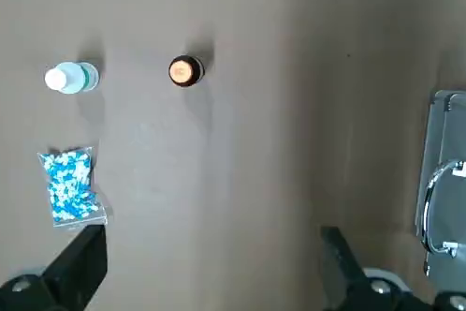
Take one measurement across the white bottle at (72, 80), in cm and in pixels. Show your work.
True span ≈ 4.4 cm
Edge pixels: (72, 62), (72, 93)
Apparent span = 93 - 62 = 31 px
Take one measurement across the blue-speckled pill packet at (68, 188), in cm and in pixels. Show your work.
True span ≈ 7.2 cm
Edge pixels: (48, 193), (90, 184)
Apparent span = sqrt((90 - 48)^2 + (193 - 184)^2) = 43 px
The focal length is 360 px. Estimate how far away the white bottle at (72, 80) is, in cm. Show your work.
Depth = focal length * true span / apparent span = 360 * 4.4 / 31 = 51.1 cm
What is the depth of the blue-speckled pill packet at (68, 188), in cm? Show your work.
Depth = focal length * true span / apparent span = 360 * 7.2 / 43 = 60.3 cm
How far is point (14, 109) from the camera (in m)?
0.59
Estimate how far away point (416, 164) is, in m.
0.59
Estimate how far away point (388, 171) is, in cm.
59.7
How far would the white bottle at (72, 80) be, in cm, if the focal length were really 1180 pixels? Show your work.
Depth = focal length * true span / apparent span = 1180 * 4.4 / 31 = 167.5 cm
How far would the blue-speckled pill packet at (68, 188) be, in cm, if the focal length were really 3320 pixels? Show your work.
Depth = focal length * true span / apparent span = 3320 * 7.2 / 43 = 555.9 cm
